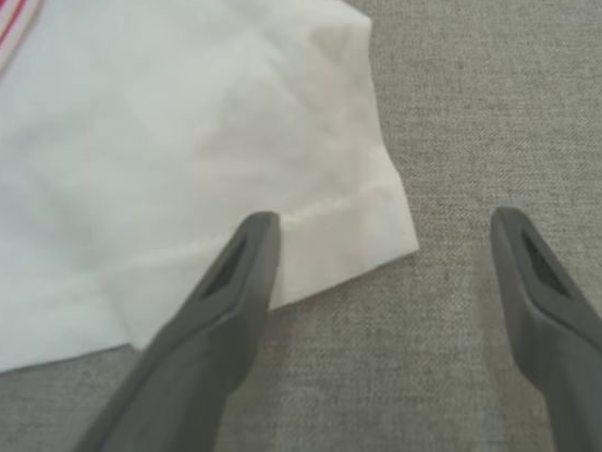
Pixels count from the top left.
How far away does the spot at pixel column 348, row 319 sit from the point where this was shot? I'd estimate 4.8in.
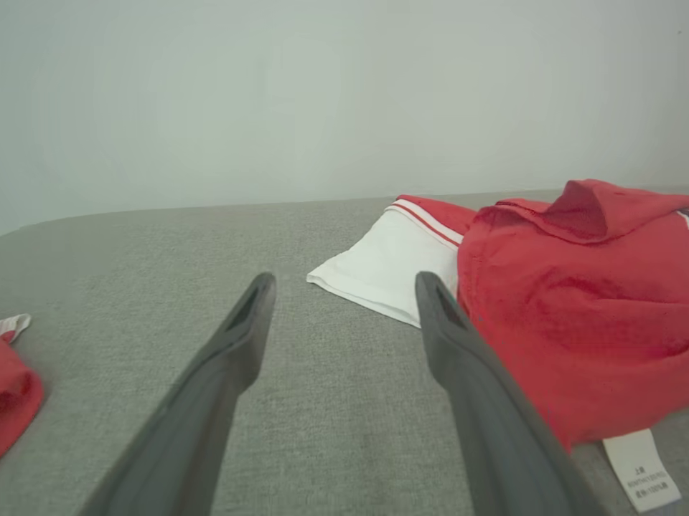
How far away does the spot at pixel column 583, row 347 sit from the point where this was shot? I'd estimate 7.7in.
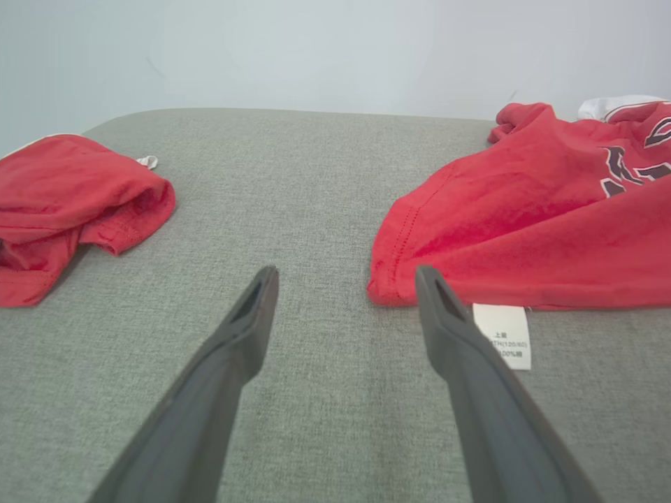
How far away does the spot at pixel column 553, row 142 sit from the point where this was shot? I'd estimate 9.3in.
